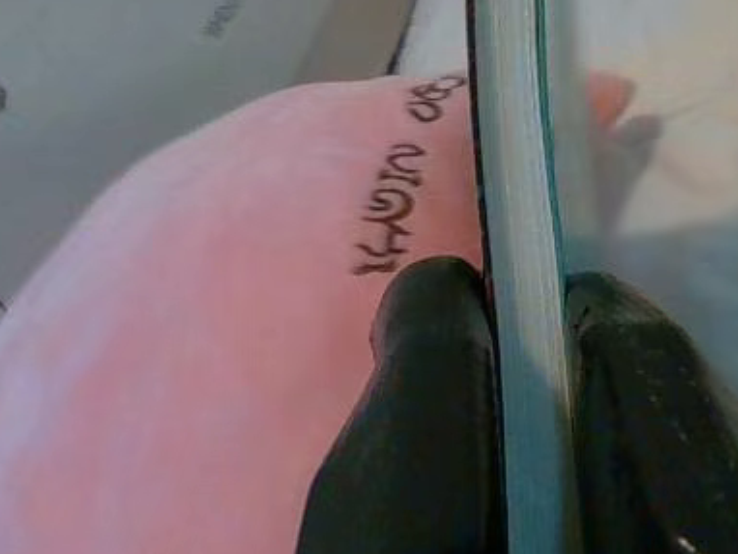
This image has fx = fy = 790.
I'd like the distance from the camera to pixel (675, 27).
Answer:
Maybe 35.3 cm.
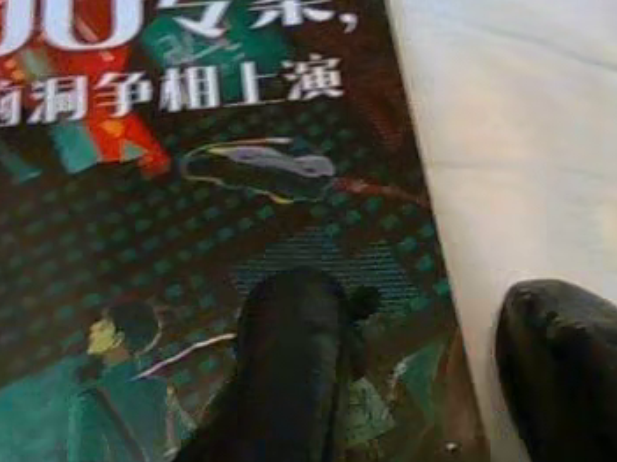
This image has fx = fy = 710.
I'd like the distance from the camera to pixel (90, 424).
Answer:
Maybe 9.9 cm.
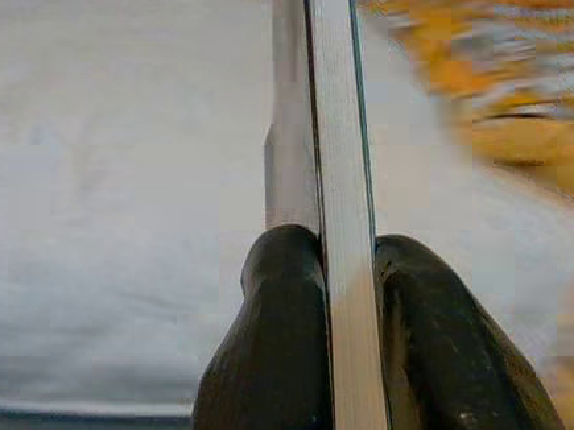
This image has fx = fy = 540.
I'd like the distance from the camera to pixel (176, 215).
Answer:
Maybe 44.1 cm.
